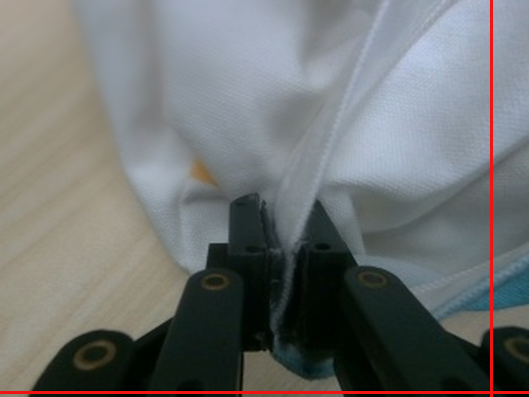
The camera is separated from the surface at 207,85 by 9.1 cm.
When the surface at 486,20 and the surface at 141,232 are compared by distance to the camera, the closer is the surface at 486,20.
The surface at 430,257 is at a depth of 11.7 cm.
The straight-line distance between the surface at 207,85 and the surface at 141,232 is 5.9 cm.
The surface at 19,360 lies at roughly 11.6 cm from the camera.
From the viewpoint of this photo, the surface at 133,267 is 12.4 cm away.
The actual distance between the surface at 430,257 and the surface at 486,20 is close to 6.8 cm.
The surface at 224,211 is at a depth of 12.1 cm.
